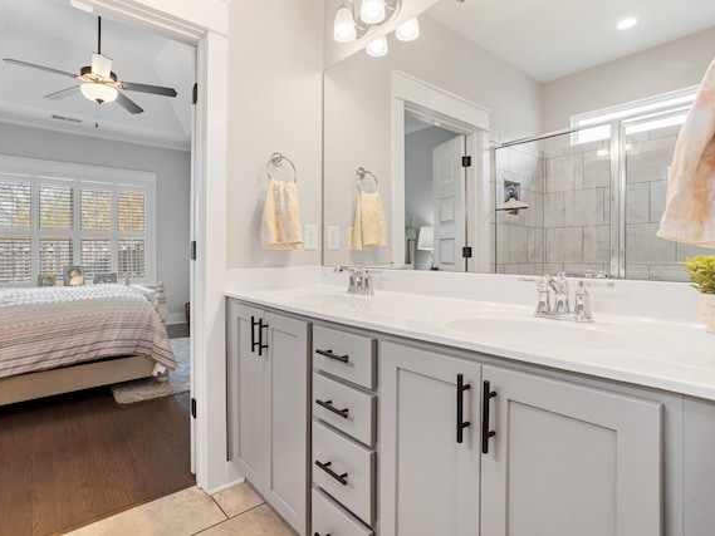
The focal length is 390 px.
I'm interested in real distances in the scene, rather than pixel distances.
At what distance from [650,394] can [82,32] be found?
5.06 metres

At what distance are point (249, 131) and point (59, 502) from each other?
5.92ft

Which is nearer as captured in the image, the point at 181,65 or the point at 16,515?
the point at 16,515

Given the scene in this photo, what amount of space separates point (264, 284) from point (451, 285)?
911 mm

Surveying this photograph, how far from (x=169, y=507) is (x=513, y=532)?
1447 millimetres

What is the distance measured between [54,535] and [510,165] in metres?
2.16

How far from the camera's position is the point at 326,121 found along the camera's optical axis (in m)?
2.14

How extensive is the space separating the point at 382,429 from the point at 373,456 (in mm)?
83

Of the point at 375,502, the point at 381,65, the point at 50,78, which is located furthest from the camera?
the point at 50,78

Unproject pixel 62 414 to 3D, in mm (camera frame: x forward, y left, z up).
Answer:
(2493, 1919, -956)

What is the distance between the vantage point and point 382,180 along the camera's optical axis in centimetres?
197

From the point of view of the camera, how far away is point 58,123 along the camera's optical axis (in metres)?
4.74

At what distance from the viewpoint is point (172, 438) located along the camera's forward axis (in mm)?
2174

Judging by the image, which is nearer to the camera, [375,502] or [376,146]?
[375,502]

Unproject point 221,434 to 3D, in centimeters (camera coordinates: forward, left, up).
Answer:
(174, 61, -75)

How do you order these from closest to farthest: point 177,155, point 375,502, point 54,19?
1. point 375,502
2. point 54,19
3. point 177,155

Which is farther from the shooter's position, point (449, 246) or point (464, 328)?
point (449, 246)

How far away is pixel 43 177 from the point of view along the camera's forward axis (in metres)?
4.80

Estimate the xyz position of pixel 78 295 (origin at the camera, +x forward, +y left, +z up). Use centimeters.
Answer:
(306, 222, -22)

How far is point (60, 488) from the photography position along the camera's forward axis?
169cm

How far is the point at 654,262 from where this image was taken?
1.09 meters

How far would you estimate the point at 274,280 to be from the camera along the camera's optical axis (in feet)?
6.44

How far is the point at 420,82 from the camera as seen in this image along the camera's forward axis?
1.75 meters
